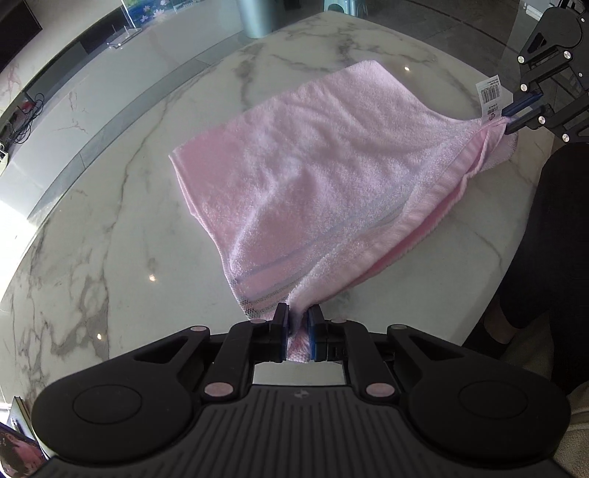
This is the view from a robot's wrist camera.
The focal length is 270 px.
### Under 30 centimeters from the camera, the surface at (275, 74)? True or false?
false

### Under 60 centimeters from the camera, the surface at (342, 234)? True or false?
true

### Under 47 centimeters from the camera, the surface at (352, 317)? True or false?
true

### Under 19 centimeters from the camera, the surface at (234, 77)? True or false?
false

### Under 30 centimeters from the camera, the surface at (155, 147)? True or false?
false

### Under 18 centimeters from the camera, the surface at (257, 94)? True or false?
false

